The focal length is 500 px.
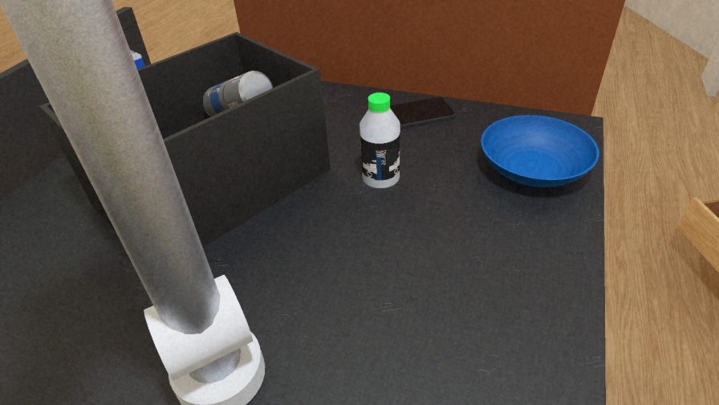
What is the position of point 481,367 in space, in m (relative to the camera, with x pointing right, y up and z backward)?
(0.126, -0.171, -0.518)

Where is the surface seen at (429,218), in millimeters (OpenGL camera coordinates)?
(97, -22, -692)

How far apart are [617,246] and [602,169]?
3.991ft

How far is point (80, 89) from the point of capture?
0.921ft

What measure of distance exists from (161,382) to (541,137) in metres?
0.638

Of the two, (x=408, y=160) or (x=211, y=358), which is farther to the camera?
(x=408, y=160)

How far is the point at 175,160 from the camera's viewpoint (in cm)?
57.8

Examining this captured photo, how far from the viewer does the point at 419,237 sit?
664mm

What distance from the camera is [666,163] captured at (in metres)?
2.155

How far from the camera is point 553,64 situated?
108.0 centimetres

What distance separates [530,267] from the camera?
24.24 inches

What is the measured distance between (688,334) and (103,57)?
5.781 ft

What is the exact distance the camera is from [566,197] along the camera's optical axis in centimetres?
71.1

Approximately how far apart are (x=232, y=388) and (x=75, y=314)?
25.1 centimetres

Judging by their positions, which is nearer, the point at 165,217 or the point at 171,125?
the point at 165,217

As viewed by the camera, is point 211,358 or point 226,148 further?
point 226,148

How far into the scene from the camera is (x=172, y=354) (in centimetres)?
42.3
